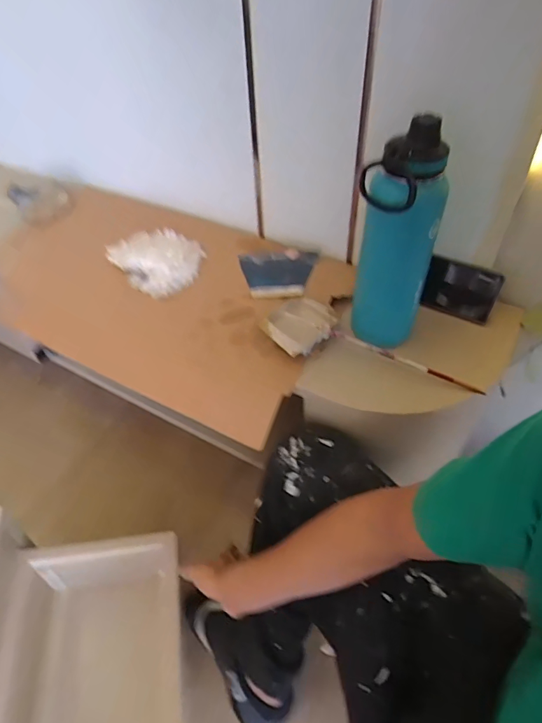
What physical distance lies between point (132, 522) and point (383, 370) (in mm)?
731

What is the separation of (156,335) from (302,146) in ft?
1.19

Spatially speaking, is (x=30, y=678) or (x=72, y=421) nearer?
(x=30, y=678)

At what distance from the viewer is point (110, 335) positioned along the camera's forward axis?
0.74m

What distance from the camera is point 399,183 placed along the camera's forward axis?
1.580ft

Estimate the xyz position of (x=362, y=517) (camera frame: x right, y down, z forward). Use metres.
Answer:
(0.095, 0.163, 0.469)

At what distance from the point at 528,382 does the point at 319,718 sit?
0.68 m

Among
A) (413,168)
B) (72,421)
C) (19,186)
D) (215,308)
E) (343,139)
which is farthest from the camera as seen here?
(72,421)

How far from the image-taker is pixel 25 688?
0.72m

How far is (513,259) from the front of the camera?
0.64m

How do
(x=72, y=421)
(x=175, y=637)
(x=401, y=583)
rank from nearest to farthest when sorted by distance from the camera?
(x=401, y=583) < (x=175, y=637) < (x=72, y=421)

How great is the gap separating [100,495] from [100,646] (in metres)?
0.34

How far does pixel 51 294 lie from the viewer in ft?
2.53

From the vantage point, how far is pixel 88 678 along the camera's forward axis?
0.76 metres

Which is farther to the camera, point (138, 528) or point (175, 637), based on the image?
point (138, 528)

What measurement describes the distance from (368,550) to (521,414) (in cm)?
37.1

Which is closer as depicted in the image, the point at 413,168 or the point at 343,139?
the point at 413,168

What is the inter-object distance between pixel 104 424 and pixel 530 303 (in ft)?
3.08

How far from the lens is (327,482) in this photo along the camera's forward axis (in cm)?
56.3

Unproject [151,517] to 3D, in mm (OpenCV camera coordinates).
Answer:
(-275, 359, 1034)

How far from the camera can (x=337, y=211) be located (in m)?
0.79

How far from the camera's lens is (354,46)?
43.1cm

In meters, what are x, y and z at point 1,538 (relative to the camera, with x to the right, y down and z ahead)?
(-0.422, 0.276, 0.704)
